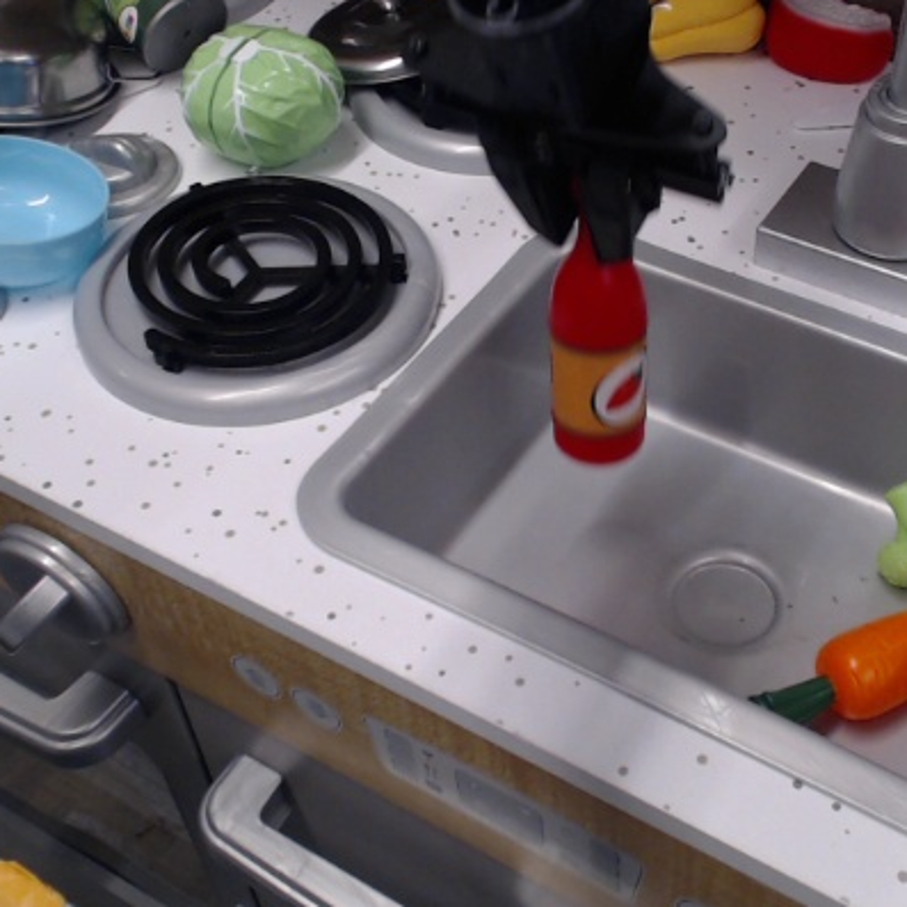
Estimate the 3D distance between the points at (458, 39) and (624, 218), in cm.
7.2
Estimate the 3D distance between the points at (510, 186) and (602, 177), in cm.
4.0
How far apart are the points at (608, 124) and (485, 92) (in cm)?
3.9
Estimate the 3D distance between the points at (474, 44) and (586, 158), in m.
0.047
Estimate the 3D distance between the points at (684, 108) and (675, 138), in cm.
1.0
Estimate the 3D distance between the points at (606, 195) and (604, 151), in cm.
1.3
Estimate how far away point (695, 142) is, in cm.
38.0
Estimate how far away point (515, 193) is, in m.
0.429
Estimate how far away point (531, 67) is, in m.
0.371
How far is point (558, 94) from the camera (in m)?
0.377
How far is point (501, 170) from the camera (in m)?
0.420
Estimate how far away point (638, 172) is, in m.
0.405
